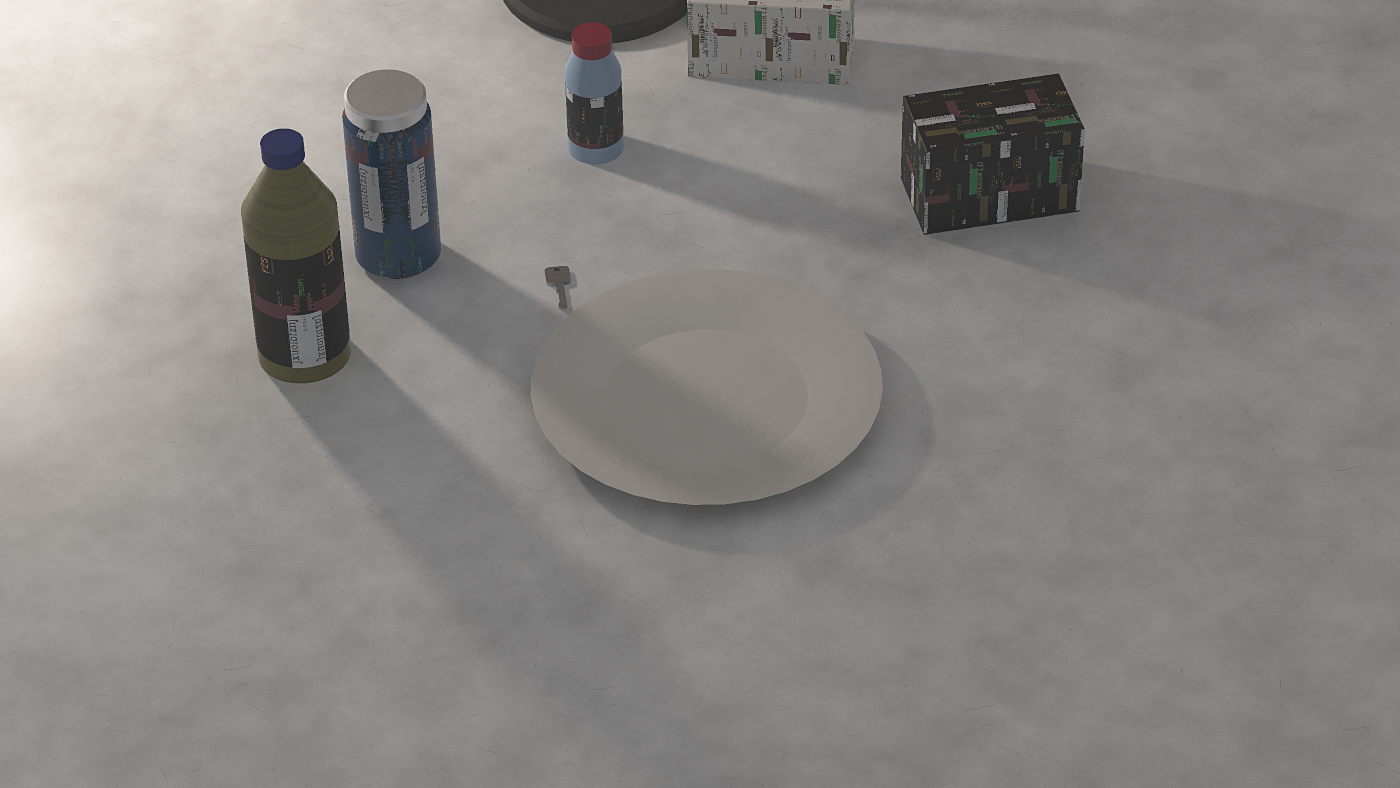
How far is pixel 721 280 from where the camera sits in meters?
2.878

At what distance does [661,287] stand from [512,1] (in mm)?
372

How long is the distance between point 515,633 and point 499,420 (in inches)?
8.35

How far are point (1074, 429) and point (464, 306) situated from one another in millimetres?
459

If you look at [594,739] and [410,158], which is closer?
[594,739]

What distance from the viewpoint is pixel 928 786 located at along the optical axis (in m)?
2.527

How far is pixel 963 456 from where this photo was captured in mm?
2757

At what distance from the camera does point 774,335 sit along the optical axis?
284.5cm

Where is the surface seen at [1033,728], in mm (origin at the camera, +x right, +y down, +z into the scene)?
(218, 218, 2564)

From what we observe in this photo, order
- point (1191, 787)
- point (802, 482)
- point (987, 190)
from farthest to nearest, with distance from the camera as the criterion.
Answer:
point (987, 190), point (802, 482), point (1191, 787)

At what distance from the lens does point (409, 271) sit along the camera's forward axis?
114.03 inches

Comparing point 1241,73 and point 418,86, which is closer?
point 418,86

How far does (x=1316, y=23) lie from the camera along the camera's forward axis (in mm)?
3124

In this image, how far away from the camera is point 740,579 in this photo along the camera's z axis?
266.9cm

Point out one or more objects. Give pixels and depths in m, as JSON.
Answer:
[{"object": "bottle", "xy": [594, 96], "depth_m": 2.960}]

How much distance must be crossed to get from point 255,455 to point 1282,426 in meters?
0.725

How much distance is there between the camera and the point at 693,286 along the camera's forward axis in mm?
2875

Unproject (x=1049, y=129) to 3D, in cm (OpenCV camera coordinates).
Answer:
(25.8, -19.5, 289.9)
